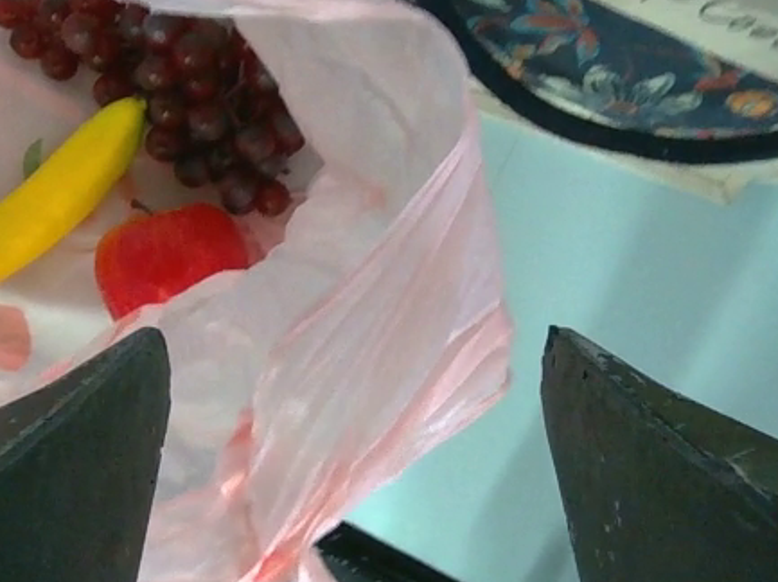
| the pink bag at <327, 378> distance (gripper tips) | 5cm. |
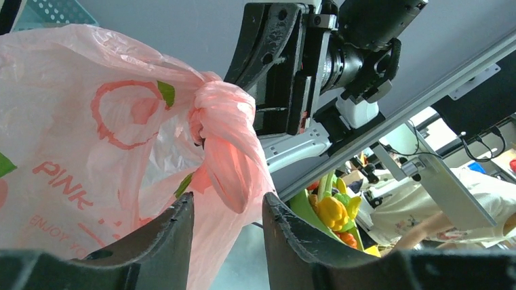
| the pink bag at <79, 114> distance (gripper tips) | 12cm. |
